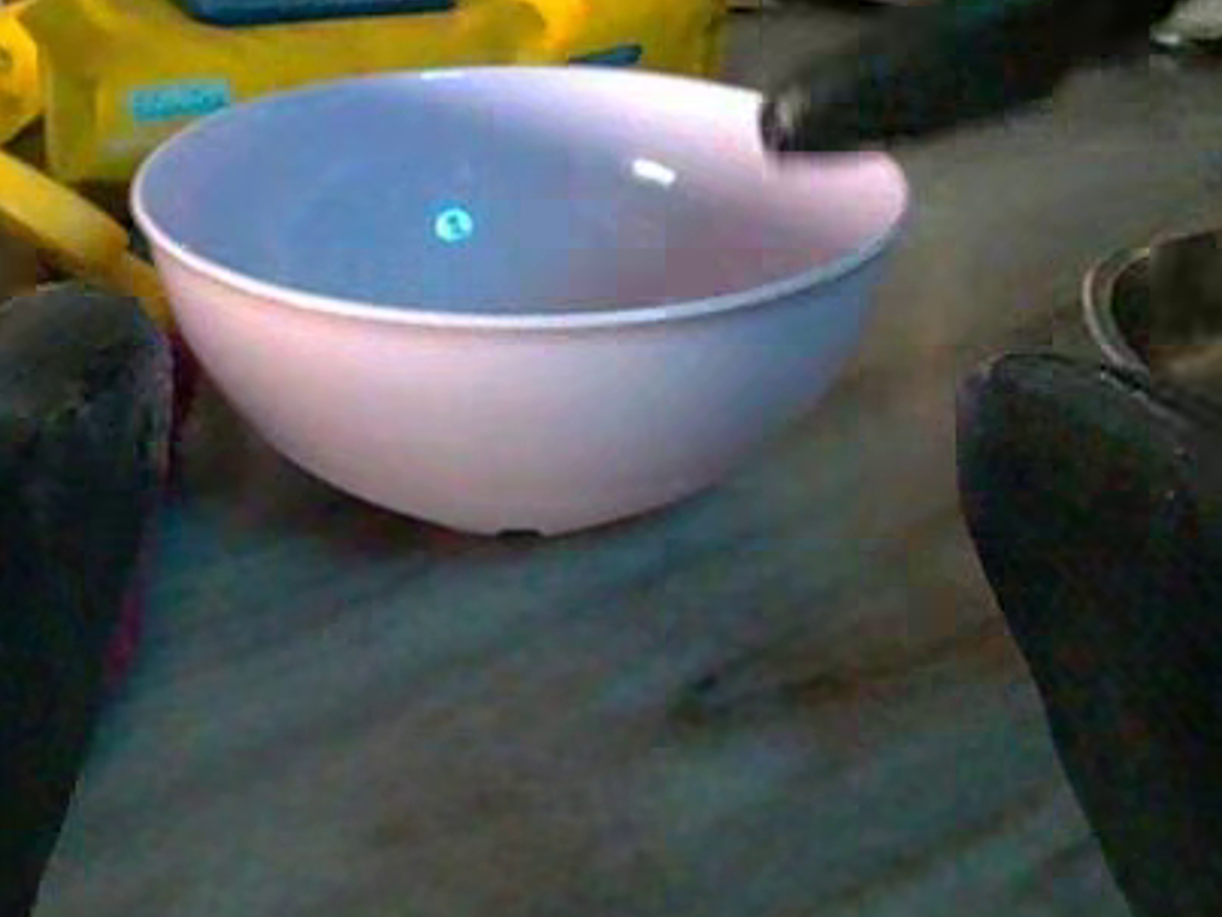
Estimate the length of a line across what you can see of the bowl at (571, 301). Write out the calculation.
Physical span: about 11.2 cm
Endpoints: (170, 301), (869, 301)
Span in the image = 869 - 170 = 699 px
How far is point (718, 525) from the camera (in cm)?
23.3
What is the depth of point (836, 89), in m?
0.191
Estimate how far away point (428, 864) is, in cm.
16.5
